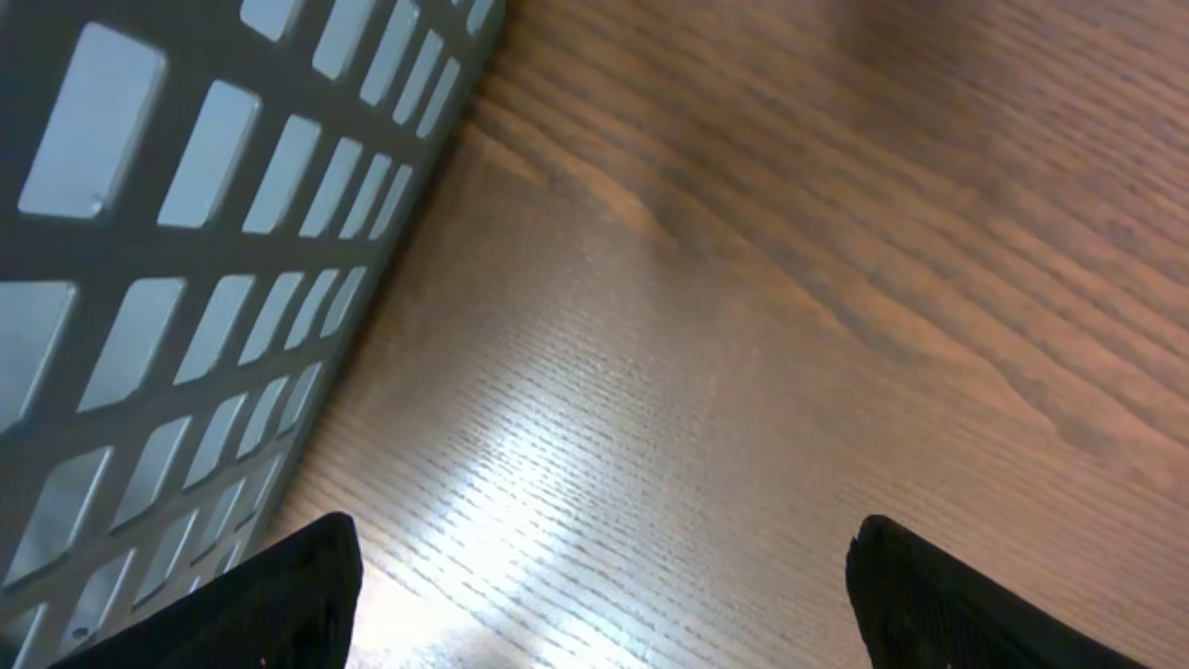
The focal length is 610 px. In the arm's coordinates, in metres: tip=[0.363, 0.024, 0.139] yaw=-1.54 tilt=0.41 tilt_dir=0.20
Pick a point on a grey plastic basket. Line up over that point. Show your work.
Grey plastic basket: pixel (169, 244)
Where the gripper would land: (622, 400)
Error right in the picture ≈ -0.074 m
Error up in the picture ≈ 0.048 m
Picture right, in the arm's axes = (cos(yaw), sin(yaw)) = (cos(-1.54), sin(-1.54)) = (0.031, -1.000)
Picture up, in the arm's axes = (-sin(yaw), cos(yaw)) = (1.000, 0.031)
Move = error right × picture right + error up × picture up = -0.074 × (0.031, -1.000) + 0.048 × (1.000, 0.031) = (0.046, 0.075) m
Goal = tip + move = (0.363, 0.024) + (0.046, 0.075) = (0.409, 0.099) m
Length of the move = √(0.046² + 0.075²) = 0.088 m
Lined up before the move (within 0.02 m)? 0.088 ≥ 0.02, so no
